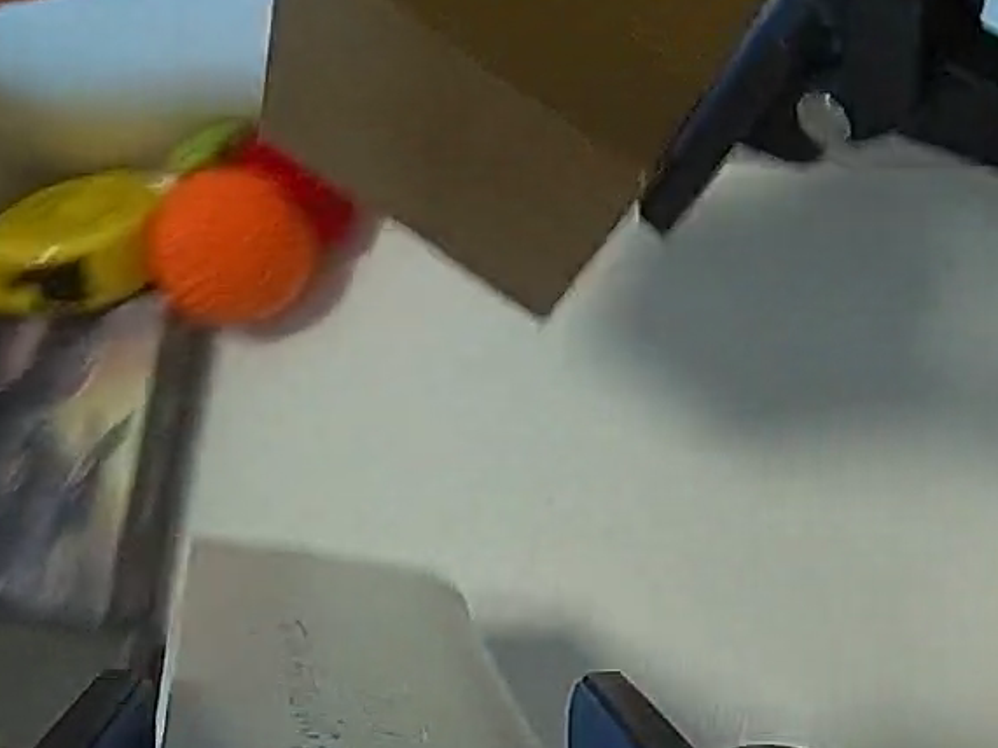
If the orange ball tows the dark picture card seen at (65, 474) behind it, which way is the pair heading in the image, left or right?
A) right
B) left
A)
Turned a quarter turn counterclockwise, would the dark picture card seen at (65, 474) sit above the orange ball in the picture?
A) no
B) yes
A)
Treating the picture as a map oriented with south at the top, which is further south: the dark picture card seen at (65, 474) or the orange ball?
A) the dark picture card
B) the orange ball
B)
